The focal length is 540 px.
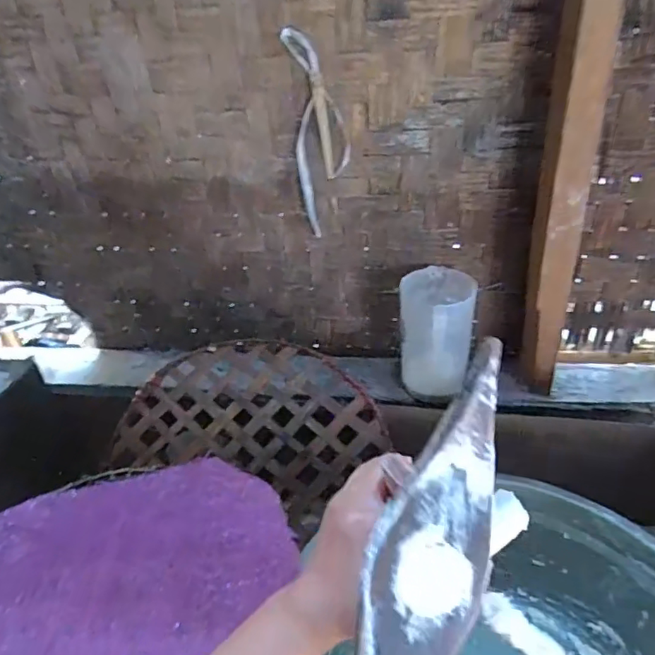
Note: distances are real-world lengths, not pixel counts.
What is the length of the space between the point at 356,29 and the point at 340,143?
0.450 feet

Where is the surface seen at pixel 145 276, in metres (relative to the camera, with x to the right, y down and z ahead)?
(-0.321, -0.090, 0.950)

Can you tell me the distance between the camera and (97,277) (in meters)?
0.966

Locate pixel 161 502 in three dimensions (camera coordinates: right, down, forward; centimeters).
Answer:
(-17.7, 18.7, 57.6)

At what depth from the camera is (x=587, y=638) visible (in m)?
0.626

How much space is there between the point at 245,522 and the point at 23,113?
0.684 metres

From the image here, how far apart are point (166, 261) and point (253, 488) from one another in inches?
19.24

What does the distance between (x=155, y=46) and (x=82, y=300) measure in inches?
19.65

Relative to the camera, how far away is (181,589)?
1.603 ft

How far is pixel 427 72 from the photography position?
0.674m

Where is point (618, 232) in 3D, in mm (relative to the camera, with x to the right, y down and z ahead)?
(423, -138, 783)

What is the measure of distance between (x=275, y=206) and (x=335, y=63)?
0.220 metres

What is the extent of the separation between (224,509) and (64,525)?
17.1 cm

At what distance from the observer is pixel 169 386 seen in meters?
0.791

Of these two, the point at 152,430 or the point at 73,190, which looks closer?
the point at 152,430

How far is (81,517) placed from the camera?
0.576 meters

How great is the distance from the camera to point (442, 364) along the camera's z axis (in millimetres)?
780

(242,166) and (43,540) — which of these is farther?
(242,166)

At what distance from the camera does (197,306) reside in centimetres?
98.1

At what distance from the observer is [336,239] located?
825 mm

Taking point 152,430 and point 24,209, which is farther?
point 24,209

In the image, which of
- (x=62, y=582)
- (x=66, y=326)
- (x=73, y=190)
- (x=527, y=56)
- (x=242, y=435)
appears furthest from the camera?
(x=66, y=326)

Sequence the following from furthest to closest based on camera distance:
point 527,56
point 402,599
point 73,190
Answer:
point 73,190 → point 527,56 → point 402,599
